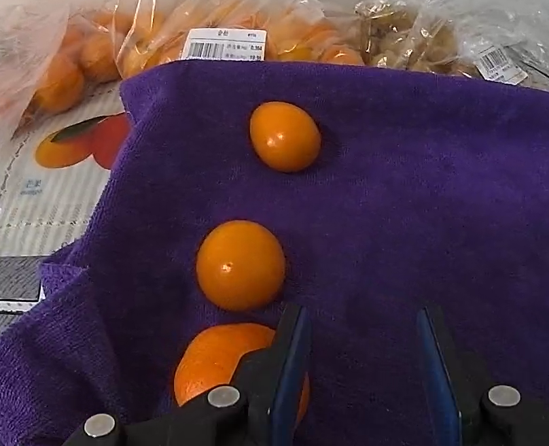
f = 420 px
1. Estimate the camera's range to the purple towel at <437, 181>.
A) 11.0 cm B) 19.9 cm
B)
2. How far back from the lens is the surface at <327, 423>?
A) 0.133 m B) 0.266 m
A)
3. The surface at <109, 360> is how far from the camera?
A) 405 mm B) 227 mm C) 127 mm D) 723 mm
C)
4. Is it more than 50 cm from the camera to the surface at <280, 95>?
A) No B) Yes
A)
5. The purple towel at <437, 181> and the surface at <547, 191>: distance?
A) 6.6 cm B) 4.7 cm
A)
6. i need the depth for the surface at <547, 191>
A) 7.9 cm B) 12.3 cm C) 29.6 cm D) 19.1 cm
D)
